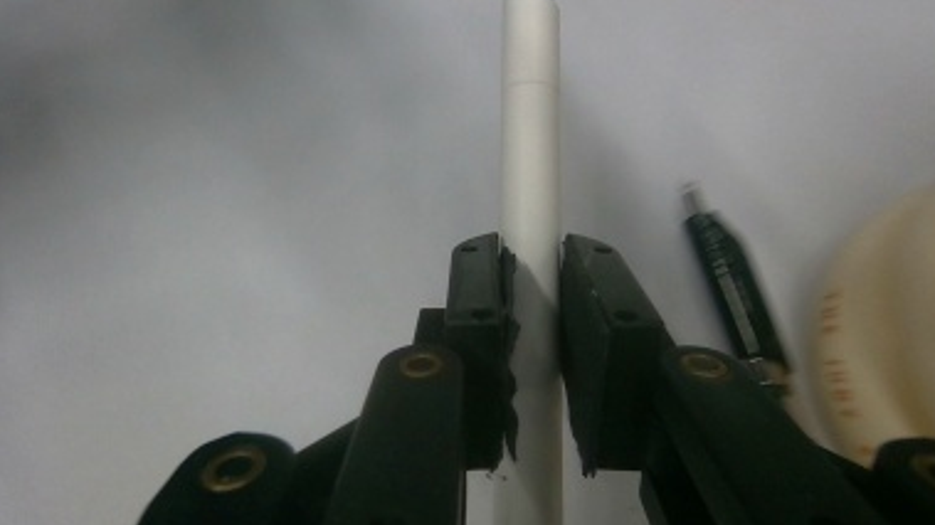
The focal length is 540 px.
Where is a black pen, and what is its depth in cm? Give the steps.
Pixel: (741, 309)
Edge pixels: (694, 185), (772, 388)
Span in the image = √((772 − 694)² + (388 − 185)²) = 217 px
Physical span ≈ 6.5 cm
Depth = focal length × physical span / span in the image = 540 × 6.5 / 217 = 16.2 cm
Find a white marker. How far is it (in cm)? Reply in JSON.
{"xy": [526, 511], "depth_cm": 8.0}
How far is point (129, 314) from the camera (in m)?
0.17
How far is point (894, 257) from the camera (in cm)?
11.8
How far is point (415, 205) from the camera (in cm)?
17.4
